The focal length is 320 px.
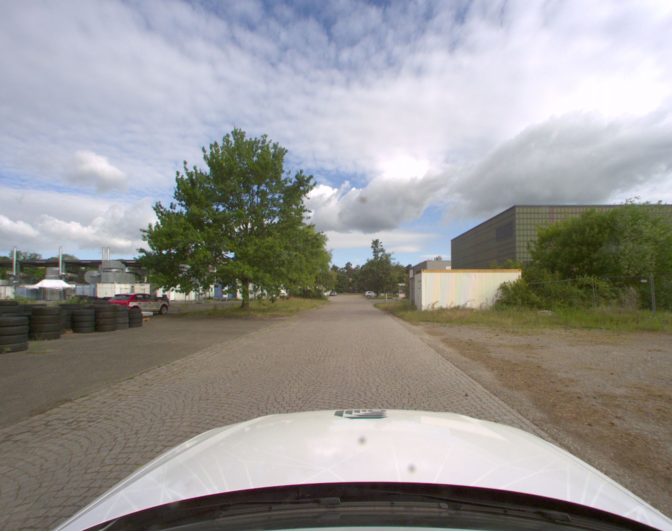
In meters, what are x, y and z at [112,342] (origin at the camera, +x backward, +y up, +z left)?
(-9.80, -2.31, 6.62)

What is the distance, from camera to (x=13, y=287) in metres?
58.9

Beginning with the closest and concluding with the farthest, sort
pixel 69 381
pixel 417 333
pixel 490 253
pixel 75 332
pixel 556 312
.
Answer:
pixel 69 381 < pixel 417 333 < pixel 75 332 < pixel 556 312 < pixel 490 253

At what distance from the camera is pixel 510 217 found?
3413 cm

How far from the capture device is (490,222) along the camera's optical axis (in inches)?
1550

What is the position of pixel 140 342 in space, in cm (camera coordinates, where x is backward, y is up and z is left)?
(-985, -231, 586)

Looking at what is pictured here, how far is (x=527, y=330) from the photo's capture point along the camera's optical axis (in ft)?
36.6

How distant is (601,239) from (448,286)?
910 centimetres

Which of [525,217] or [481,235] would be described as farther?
[481,235]

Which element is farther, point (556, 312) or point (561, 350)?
point (556, 312)

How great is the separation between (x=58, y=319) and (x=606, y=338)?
17.3 metres

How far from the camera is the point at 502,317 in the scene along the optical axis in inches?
608

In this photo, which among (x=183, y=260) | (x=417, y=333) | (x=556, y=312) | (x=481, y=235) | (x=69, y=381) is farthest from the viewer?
(x=481, y=235)

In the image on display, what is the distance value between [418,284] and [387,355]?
13.3m

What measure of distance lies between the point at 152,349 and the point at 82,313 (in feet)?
19.7

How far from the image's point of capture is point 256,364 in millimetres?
6840

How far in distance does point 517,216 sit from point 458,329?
26.4 meters

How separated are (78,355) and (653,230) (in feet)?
80.1

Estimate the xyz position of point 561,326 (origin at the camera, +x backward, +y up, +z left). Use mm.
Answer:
(-12274, -2476, -9295)

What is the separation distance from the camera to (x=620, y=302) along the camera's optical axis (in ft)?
53.4

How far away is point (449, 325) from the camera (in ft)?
43.8

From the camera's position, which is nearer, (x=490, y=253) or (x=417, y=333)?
(x=417, y=333)

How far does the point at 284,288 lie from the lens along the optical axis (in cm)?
1960
